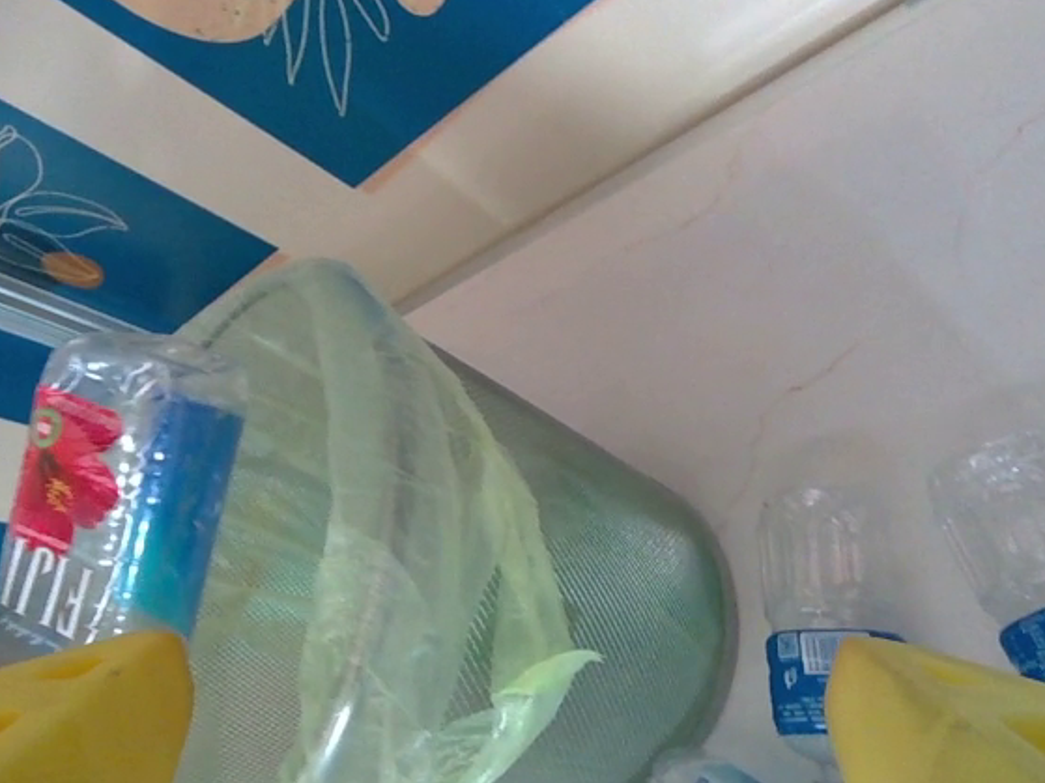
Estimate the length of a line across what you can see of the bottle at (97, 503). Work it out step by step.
Physical span ≈ 6.1 cm
Edges: (17, 487), (215, 529)
Apparent span = √((215 - 17)² + (529 - 487)²) = 202 px
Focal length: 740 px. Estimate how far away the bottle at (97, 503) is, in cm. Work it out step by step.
Depth = focal length · physical span / apparent span = 740 · 6.1 / 202 = 22.3 cm
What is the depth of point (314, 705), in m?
0.21
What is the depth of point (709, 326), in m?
0.51
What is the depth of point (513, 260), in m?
0.69
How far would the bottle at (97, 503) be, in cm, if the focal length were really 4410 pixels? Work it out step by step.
Depth = focal length · physical span / apparent span = 4410 · 6.1 / 202 = 133.2 cm
